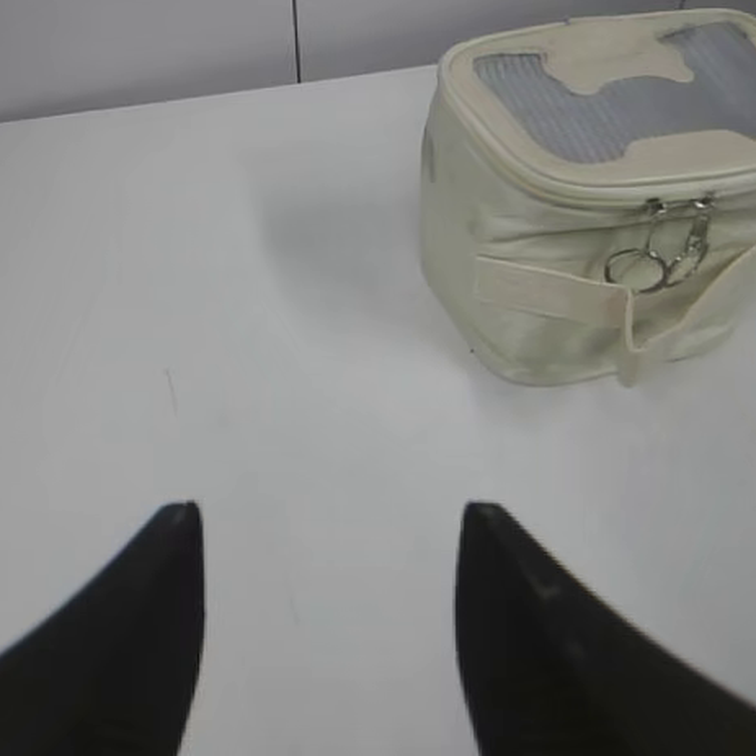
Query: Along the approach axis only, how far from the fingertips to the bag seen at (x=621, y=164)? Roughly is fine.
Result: 29 cm
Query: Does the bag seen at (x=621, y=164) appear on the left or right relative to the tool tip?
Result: Right
